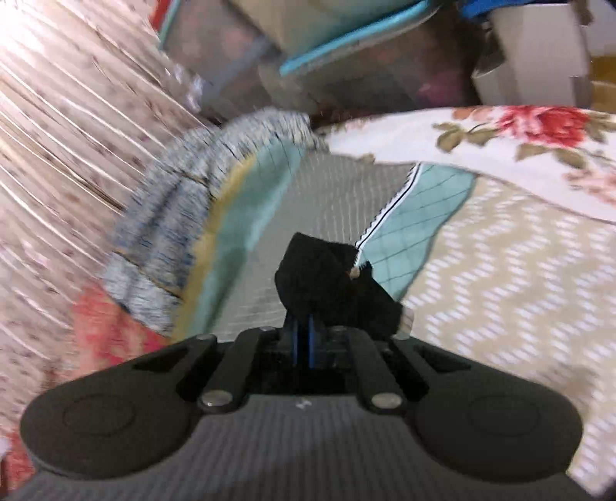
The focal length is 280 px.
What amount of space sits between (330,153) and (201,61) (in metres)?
0.69

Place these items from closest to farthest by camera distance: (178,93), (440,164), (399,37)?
1. (440,164)
2. (399,37)
3. (178,93)

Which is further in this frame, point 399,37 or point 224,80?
point 224,80

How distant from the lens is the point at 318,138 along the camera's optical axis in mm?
507

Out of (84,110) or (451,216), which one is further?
(84,110)

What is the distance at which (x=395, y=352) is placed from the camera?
7.9cm

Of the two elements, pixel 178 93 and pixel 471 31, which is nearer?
pixel 471 31

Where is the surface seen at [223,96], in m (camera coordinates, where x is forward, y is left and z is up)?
(0.835, 0.259, 0.497)

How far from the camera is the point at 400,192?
0.30 metres

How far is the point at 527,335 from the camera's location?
145mm

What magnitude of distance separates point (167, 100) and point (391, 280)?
1.09 m

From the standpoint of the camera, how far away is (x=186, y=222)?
549 millimetres

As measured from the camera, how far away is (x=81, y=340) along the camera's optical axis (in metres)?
0.50

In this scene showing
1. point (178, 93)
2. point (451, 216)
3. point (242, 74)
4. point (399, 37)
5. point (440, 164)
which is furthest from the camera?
point (178, 93)

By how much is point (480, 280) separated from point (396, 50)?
37.7cm

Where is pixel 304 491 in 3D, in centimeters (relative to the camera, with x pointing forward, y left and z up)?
(3.2, -0.1, -3.8)

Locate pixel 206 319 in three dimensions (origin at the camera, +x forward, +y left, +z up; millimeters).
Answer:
(451, 157, -121)

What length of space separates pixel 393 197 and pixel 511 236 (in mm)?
145

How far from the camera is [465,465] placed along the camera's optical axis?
0.106ft

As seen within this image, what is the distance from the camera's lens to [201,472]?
0.03 metres

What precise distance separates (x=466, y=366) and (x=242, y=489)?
6.3 cm

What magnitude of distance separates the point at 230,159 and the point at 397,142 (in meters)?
0.31

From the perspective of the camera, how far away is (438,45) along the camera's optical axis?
325 millimetres
